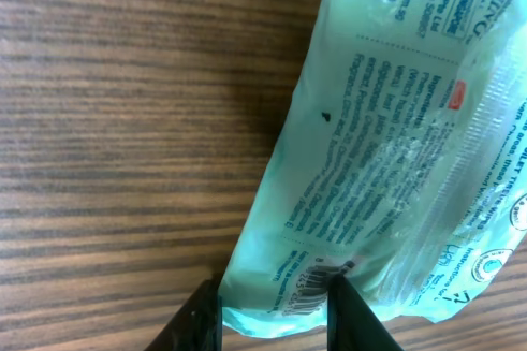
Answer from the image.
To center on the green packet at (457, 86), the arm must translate right.
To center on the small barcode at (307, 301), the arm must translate right.
